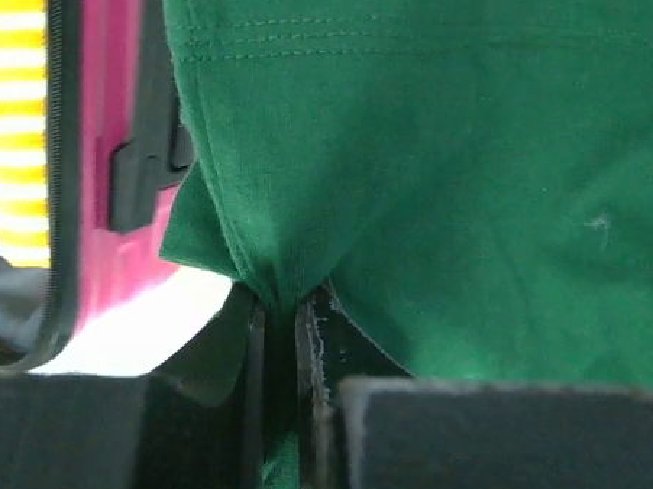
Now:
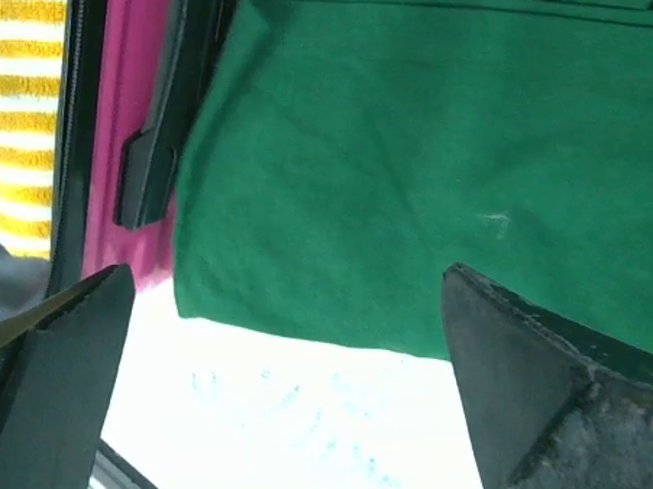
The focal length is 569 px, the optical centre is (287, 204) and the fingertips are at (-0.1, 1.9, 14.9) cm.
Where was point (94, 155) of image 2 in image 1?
[83, 167]
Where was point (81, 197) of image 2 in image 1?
[75, 207]
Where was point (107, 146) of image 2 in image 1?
[94, 158]
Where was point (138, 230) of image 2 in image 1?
[130, 235]
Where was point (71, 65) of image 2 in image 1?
[55, 86]
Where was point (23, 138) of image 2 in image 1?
[18, 157]
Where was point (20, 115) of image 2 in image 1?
[14, 136]
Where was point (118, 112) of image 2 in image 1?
[101, 125]
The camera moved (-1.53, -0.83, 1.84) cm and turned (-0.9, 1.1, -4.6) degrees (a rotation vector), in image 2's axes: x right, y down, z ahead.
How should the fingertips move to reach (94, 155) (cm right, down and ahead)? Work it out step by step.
Match in image 1: (83, 167)
Lens distortion: small
Without the rotation = (83, 167) rotated by (0.9, -1.1, 4.6) degrees = (74, 141)
Parallax in x = 74 - 94 = -20 px
Pixels from centre = 74 - 287 = -213 px
Depth = (focal length * move right - pixels from centre * move ahead) / parallax = (569 * (-1.53) - (-213) * 1.84) / (-20) = (-870.57 - (-391.92)) / (-20) = -478.65 / (-20) = 23.9 cm
Right of the camera = (x - centre x) * depth / focal length = (94 - 287) * 23.9 / 569 = -8.1 cm
Down from the camera = (y - centre y) * depth / focal length = (155 - 204) * 23.9 / 569 = -2.1 cm
Offset = (right, down, depth) - fingertips = (-8.1, -2.1, 23.9) - (-0.1, 1.9, 14.9) = (-8.0, -4.0, 9.0) cm
Is that point where the fingertips would close? no
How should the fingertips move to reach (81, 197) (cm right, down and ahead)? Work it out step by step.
Match in image 1: (75, 207)
Lens distortion: small
Without the rotation = (75, 207) rotated by (0.9, -1.1, 4.6) degrees = (63, 180)
Parallax in x = 63 - 81 = -18 px
Pixels from centre = 63 - 287 = -224 px
Depth = (focal length * move right - pixels from centre * move ahead) / parallax = (569 * (-1.53) - (-224) * 1.84) / (-18) = (-870.57 - (-412.16)) / (-18) = -458.41 / (-18) = 25.5 cm
Right of the camera = (x - centre x) * depth / focal length = (81 - 287) * 25.5 / 569 = -9.2 cm
Down from the camera = (y - centre y) * depth / focal length = (197 - 204) * 25.5 / 569 = -0.3 cm
Offset = (right, down, depth) - fingertips = (-9.2, -0.3, 25.5) - (-0.1, 1.9, 14.9) = (-9.1, -2.2, 10.6) cm
Is that point where the fingertips would close? no
